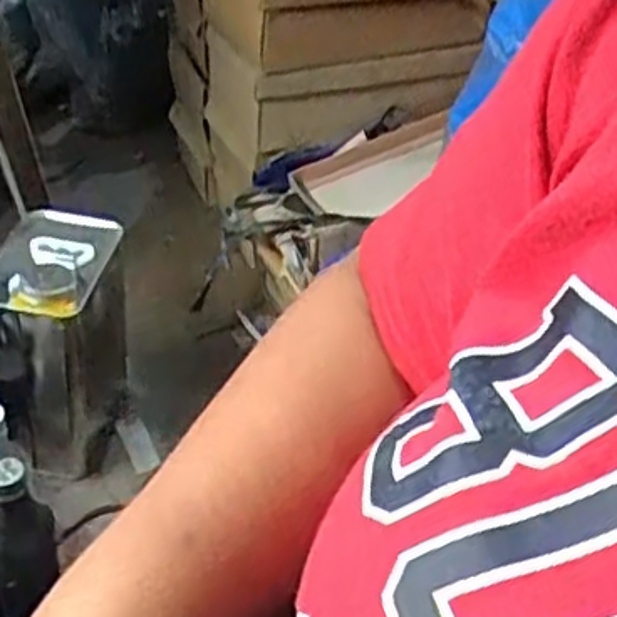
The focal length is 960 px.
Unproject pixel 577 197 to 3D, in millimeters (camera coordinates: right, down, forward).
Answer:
(63, -26, 223)

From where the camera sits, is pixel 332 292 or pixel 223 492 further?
pixel 332 292

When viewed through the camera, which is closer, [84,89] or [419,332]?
[419,332]

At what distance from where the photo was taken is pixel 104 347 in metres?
1.102

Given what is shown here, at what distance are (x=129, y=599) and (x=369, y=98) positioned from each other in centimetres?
98.6

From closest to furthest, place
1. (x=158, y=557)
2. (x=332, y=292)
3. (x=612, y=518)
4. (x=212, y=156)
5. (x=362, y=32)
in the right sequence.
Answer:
(x=612, y=518), (x=158, y=557), (x=332, y=292), (x=362, y=32), (x=212, y=156)

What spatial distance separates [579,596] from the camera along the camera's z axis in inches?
7.41

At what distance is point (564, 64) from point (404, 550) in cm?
12.8

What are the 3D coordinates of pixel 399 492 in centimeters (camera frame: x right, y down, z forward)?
(2.1, 4.3, 22.7)

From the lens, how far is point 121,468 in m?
1.059

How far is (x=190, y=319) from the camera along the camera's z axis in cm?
119.7

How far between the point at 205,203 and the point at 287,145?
1.023ft

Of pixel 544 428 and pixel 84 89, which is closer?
pixel 544 428

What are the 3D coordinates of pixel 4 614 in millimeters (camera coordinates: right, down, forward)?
(-264, 265, 852)

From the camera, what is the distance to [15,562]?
0.834 meters

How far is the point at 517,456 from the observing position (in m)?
0.211

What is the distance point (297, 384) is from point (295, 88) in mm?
857

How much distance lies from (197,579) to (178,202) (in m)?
1.194

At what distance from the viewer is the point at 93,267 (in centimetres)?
95.7

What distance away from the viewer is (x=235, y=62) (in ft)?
4.330

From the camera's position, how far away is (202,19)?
128.0cm

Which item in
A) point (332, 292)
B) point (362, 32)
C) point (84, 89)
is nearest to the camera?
point (332, 292)
